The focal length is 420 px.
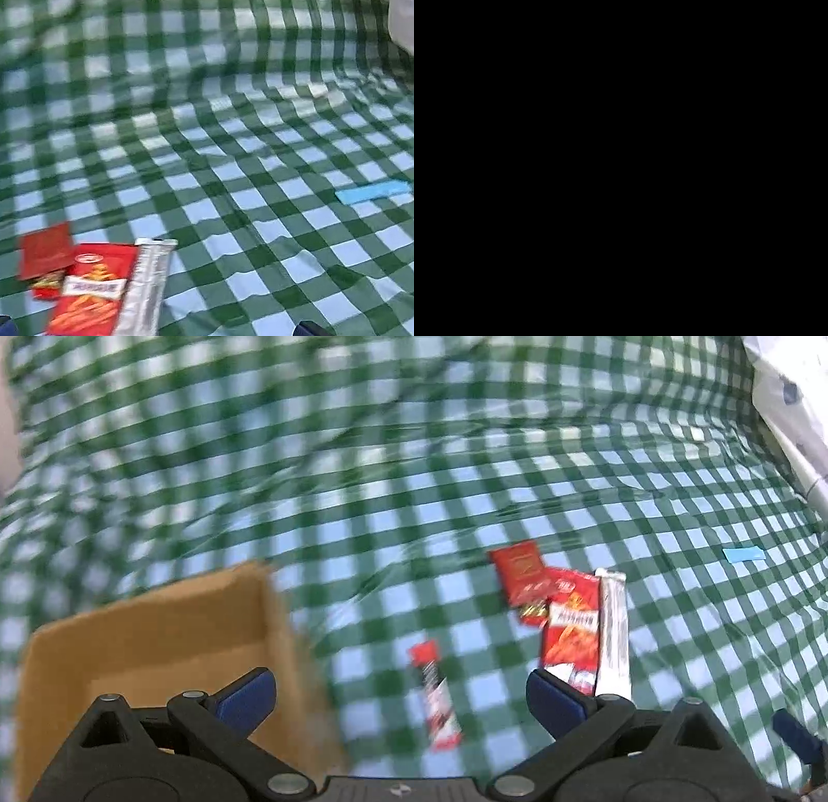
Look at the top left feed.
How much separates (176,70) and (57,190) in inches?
10.18

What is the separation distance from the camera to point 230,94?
0.668 m

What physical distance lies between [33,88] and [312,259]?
1.401 ft

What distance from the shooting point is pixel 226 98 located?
25.97 inches

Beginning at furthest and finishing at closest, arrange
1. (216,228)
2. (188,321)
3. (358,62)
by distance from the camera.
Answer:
(358,62)
(216,228)
(188,321)

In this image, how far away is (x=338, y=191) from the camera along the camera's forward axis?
1.566ft

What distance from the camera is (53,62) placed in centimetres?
55.6

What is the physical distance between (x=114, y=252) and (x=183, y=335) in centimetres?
12.1

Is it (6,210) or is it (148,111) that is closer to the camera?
(6,210)

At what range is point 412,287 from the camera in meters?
0.345

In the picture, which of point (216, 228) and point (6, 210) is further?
point (6, 210)

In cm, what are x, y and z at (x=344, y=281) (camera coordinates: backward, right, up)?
(-35.7, 12.5, -9.7)

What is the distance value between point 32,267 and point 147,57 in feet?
1.191

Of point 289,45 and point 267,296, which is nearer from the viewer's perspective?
point 267,296

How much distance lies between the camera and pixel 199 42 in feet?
2.087

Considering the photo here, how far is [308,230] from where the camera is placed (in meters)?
0.420

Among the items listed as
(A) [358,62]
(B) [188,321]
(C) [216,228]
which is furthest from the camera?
(A) [358,62]

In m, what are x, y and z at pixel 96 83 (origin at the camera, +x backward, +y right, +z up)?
(-0.588, -0.155, 0.123)

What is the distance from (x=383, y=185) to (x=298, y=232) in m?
0.146

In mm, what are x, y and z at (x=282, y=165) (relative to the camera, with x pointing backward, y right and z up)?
(-524, 94, 4)

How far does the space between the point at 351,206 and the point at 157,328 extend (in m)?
0.256

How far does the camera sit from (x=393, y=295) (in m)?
0.338

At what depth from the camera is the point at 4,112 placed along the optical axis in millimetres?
540
